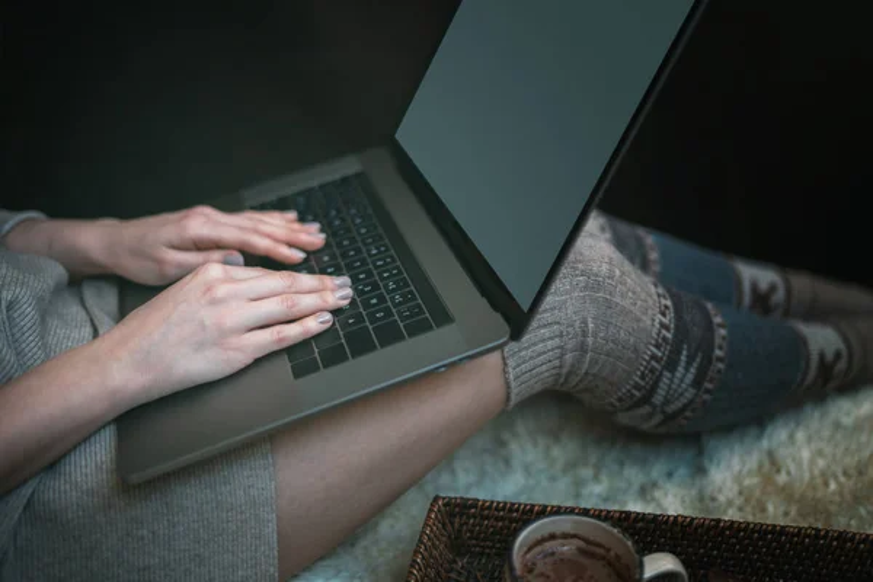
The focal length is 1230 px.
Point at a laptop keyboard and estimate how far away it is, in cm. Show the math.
Location: (368, 271)
Edge pixels: (333, 181), (380, 348)
Size in the image = sqrt((380 - 333)^2 + (348 - 181)^2) = 173 px
Real size ≈ 17.0 cm
Depth = focal length * real size / size in the image = 1230 * 17.0 / 173 = 120.9 cm
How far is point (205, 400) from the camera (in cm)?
109.6
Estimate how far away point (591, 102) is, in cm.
107.1
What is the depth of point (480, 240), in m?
1.185
